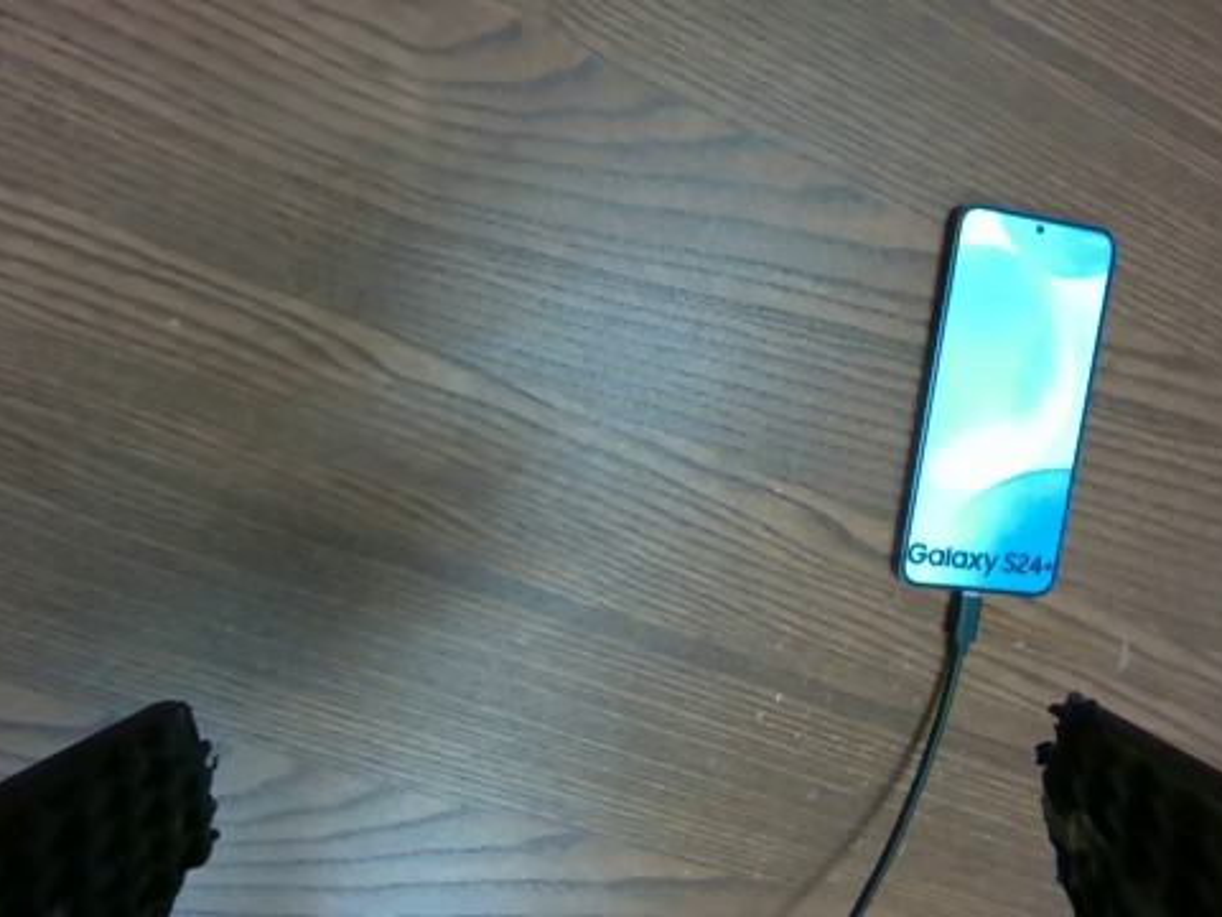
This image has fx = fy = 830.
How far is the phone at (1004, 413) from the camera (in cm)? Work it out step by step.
Actual span ≈ 15.5 cm
Opposite edges: (976, 589), (1037, 217)
Apparent span = √((1037 - 976)² + (589 - 217)²) = 377 px
Distance from the camera = focal length × actual span / apparent span = 830 × 15.5 / 377 = 34.1 cm
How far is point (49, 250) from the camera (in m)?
0.274
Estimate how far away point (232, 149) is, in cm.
28.1
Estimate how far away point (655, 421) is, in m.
0.322
